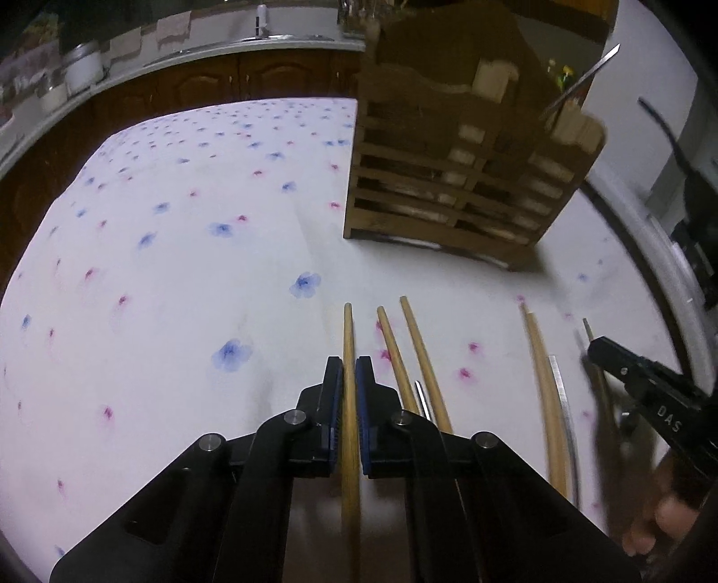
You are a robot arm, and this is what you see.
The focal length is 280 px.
Operator: Length of the straight line joining the surface at (x=155, y=239) and the desk @ (x=157, y=278)? No need to be exact. Tell me briefly. If something is missing from the image, reply 'none'.
Robot: Best guess: 4 cm.
Operator: I'd like the distance from the camera to the surface at (x=301, y=356). No need to be exact. Answer in a sentence.
Robot: It's about 14 cm away.
Operator: What is the distance between the surface at (x=370, y=76) and the surface at (x=152, y=171), measured point to point? No need to be exact. Answer in a sentence.
Robot: My estimate is 24 cm.
Operator: What's the as-the-crow-flies distance from the surface at (x=119, y=292) to the single wooden chopstick @ (x=348, y=332)? No need to be exact. Tell me briefly. If something is missing from the image, reply 'none'.
Robot: Looks like 15 cm.
